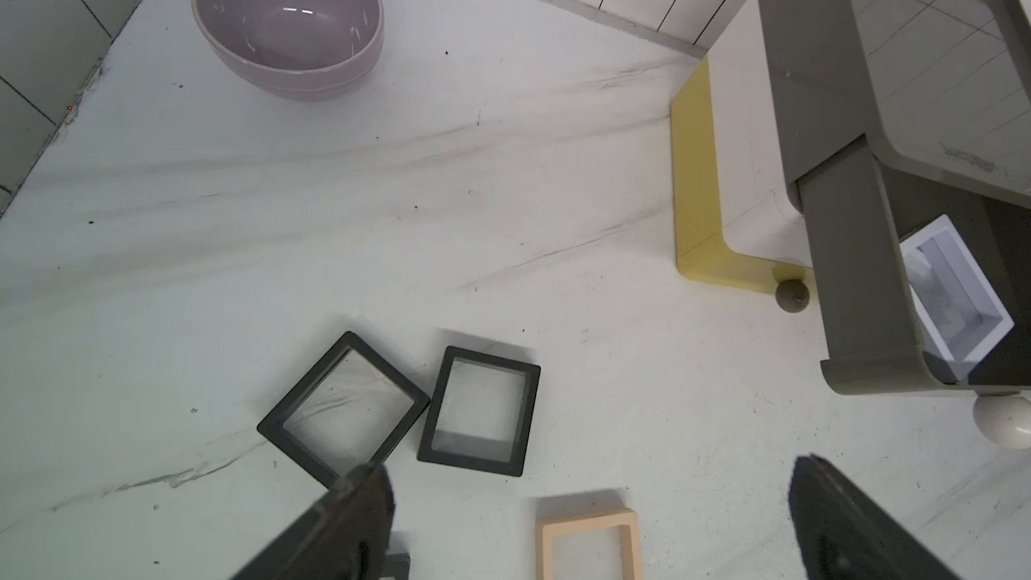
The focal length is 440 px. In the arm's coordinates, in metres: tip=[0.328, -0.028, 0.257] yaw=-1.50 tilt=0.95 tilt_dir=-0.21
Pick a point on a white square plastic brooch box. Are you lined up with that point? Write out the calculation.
White square plastic brooch box: pixel (965, 320)
Going straight down, the gripper lands at: (453, 453)
Error right in the picture ≈ 0.301 m
Error up in the picture ≈ 0.073 m
Picture right, in the arm's axes = (cos(yaw), sin(yaw)) = (cos(-1.50), sin(-1.50)) = (0.071, -0.997)
Picture up, in the arm's axes = (-sin(yaw), cos(yaw)) = (0.997, 0.071)
Move = error right · picture right + error up · picture up = 0.301 · (0.071, -0.997) + 0.073 · (0.997, 0.071) = (0.094, -0.295) m
New position = tip + move = (0.328, -0.028) + (0.094, -0.295) = (0.422, -0.323) m
Length of the move = √(0.094² + (-0.295)²) = 0.310 m
Lined up (within 0.02 m)? 0.310 ≥ 0.02, so no
